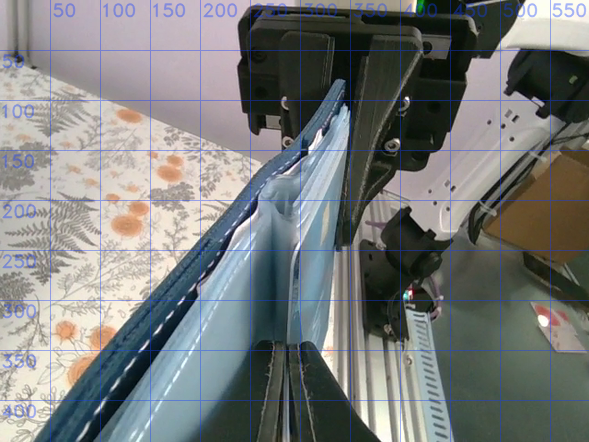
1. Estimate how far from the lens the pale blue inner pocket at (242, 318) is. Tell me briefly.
Somewhere near 8.2 centimetres.
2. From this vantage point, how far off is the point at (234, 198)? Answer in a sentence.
I'd say 67.9 centimetres.
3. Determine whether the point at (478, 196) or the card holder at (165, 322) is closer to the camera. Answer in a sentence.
Pretty sure it's the card holder at (165, 322).
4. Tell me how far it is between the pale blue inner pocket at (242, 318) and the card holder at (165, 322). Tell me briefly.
Somewhere around 2.1 centimetres.
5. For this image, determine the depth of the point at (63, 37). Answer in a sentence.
I'd say 75.0 centimetres.
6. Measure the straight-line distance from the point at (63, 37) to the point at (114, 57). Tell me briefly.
roughly 10.2 centimetres
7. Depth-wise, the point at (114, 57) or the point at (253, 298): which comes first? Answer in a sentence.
The point at (253, 298) is in front.
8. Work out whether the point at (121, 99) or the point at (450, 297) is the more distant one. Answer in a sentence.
The point at (121, 99) is further.
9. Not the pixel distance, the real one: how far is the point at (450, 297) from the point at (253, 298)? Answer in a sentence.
My estimate is 69.5 centimetres.
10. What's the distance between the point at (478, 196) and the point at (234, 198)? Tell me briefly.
Around 37.6 centimetres.
